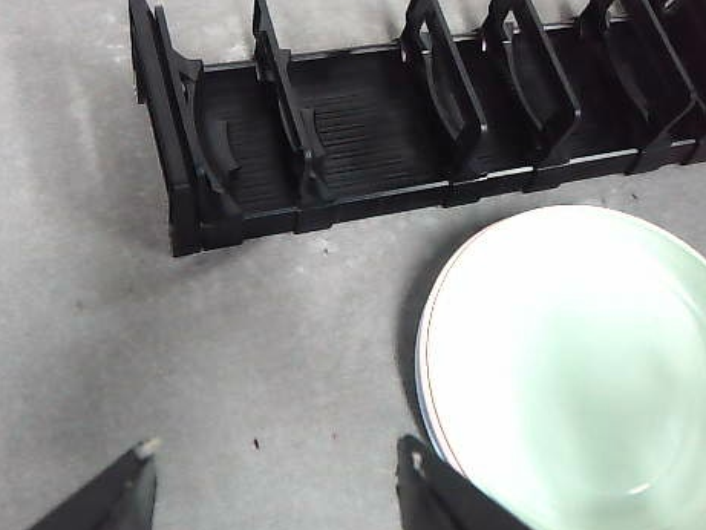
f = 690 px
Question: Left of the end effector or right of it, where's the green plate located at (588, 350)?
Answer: The answer is right.

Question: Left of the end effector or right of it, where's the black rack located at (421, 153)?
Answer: The answer is right.

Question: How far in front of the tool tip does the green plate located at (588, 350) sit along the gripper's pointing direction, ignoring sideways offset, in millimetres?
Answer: The green plate located at (588, 350): 277 mm.

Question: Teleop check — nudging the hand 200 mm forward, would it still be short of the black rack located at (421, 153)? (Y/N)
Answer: Y

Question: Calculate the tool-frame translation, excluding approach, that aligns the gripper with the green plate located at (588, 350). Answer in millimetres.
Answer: Shift 186 mm right and 108 mm down.

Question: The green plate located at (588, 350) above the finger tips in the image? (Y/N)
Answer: Y.

